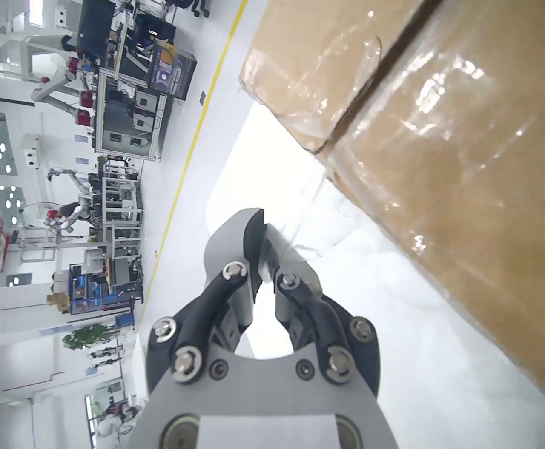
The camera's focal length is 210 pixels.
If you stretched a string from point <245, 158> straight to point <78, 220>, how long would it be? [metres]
Close to 5.80 meters.
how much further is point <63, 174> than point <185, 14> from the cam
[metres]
About 1.92 meters.
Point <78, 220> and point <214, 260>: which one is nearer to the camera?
I'd say point <214, 260>.
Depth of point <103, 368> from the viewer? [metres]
The camera is 4.91 meters from point <103, 368>.
